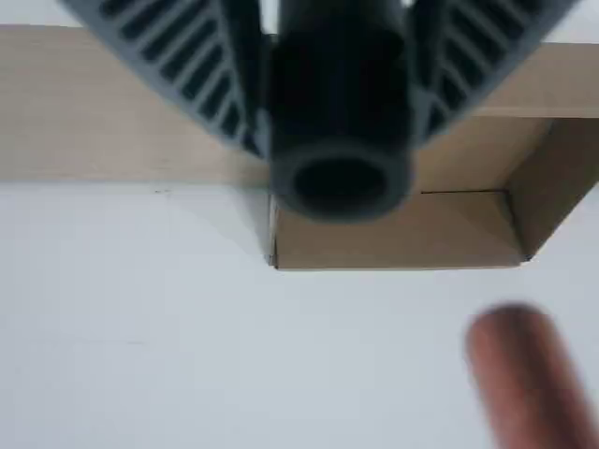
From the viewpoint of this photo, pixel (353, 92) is 8.2cm away.
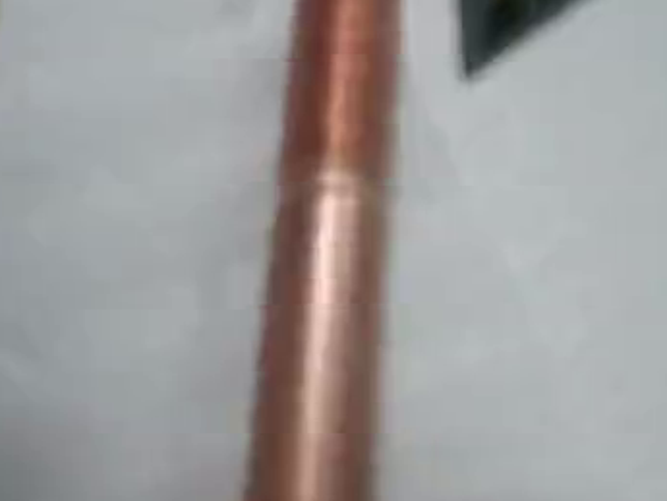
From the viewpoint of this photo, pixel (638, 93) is 15.0cm away.
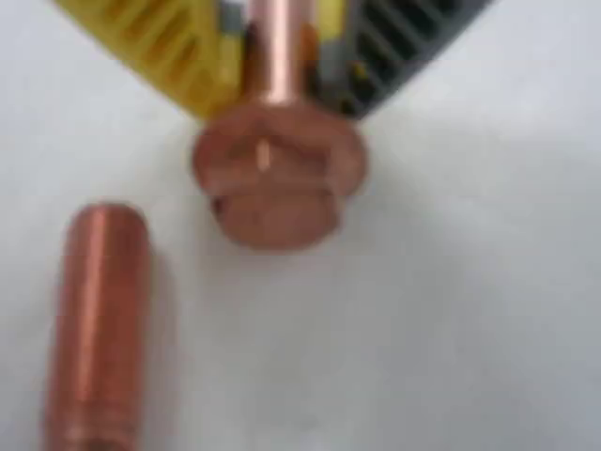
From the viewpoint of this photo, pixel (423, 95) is 10.7cm away.
